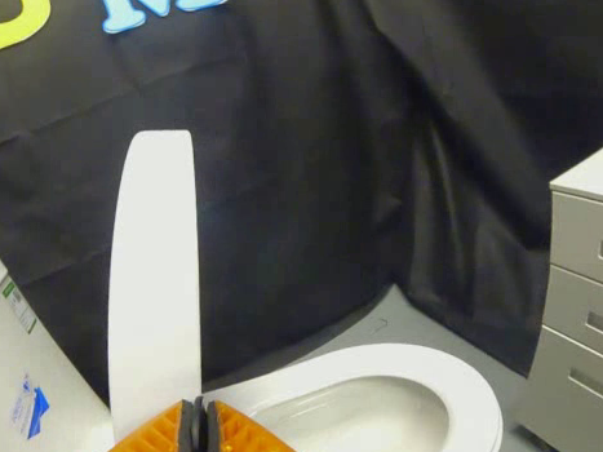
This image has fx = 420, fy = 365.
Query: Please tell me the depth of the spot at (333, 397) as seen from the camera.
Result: 51.6 centimeters
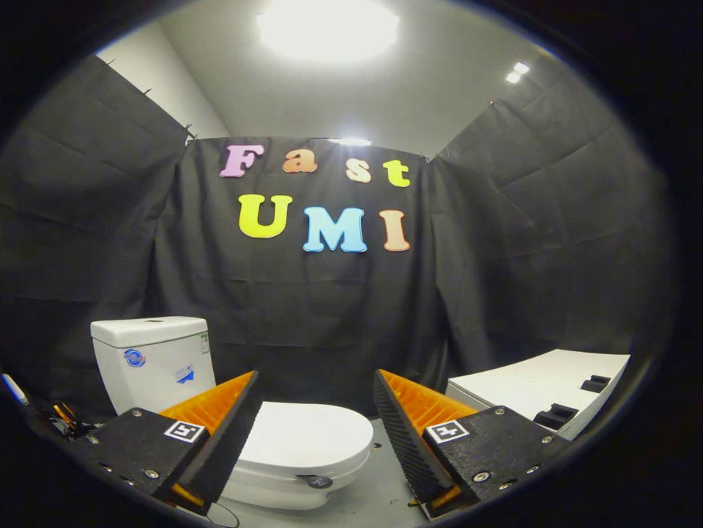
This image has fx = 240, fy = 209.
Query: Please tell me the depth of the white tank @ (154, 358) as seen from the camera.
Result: 36.0 centimeters
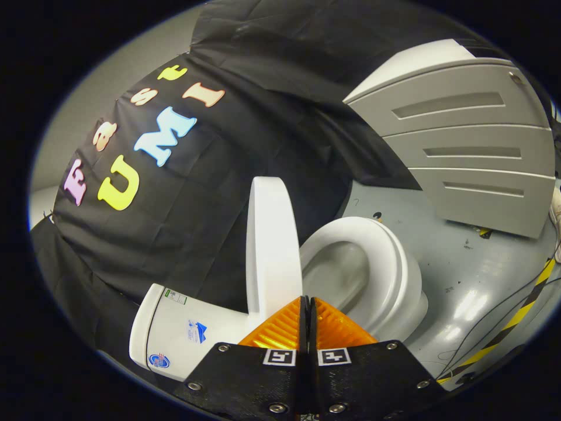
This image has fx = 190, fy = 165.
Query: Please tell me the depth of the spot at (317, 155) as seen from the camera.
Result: 112.4 centimeters
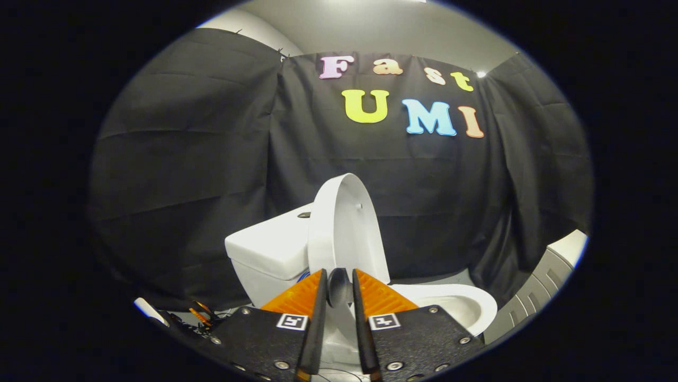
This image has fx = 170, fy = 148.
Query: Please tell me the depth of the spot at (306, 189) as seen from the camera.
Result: 107.3 centimeters
